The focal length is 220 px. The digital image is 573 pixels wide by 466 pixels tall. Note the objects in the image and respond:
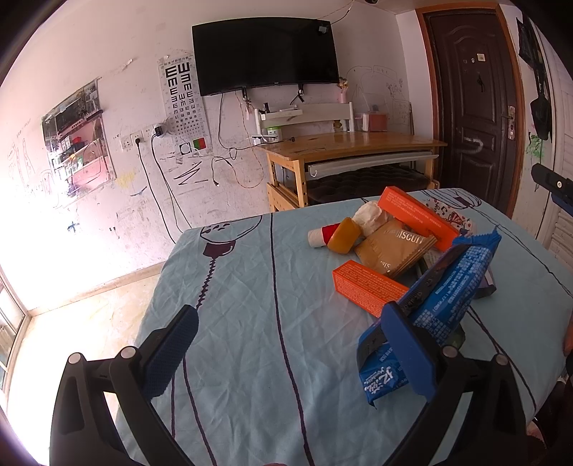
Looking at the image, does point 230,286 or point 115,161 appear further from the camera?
point 115,161

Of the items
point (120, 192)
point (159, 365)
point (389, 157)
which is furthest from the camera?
point (120, 192)

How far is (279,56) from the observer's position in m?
1.036

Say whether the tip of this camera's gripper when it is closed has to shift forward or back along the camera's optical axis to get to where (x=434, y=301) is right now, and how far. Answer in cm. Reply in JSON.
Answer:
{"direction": "back", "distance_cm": 3.5}

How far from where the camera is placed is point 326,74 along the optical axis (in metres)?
1.183

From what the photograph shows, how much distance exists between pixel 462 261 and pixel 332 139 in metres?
1.202

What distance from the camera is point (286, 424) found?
0.335 feet

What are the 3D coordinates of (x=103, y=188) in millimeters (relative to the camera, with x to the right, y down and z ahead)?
(-1289, -387, 1099)

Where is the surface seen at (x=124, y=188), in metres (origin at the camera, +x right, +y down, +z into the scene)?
(-1.113, -0.377, 1.163)

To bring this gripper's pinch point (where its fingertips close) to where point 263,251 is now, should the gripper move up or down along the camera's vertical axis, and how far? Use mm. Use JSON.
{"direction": "up", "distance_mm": 25}

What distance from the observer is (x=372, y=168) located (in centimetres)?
137.7

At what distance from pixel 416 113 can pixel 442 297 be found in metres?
2.226

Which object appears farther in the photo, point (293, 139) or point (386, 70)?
point (386, 70)

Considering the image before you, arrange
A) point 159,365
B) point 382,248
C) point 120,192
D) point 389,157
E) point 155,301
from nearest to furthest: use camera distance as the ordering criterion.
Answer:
point 159,365, point 382,248, point 155,301, point 389,157, point 120,192

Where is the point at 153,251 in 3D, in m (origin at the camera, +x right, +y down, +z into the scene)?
(-1.005, 0.055, 1.434)

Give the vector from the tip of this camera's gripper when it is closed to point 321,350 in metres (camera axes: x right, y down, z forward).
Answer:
(0.025, 0.044, 0.017)

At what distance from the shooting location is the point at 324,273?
22.1 centimetres

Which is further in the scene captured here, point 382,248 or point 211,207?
point 211,207

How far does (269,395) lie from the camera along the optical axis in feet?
0.398

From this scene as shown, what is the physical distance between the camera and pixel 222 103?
1148 mm

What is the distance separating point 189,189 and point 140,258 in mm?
678

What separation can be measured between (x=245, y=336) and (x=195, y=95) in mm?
1449

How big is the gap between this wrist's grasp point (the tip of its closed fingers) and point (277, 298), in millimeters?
72

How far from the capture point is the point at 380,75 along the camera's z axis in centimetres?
133.6

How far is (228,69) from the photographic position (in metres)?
0.997

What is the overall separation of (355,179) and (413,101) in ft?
4.171

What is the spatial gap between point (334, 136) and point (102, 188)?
1632mm
